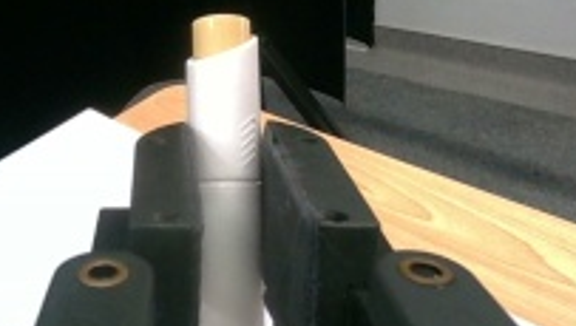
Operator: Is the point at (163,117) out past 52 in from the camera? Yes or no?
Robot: No
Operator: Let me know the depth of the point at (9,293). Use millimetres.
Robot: ~351 mm
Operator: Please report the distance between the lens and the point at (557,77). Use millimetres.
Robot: ~1614 mm
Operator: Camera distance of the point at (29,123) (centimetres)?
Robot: ~95 cm
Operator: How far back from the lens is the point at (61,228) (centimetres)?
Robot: ~39 cm
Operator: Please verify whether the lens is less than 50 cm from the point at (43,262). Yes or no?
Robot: Yes
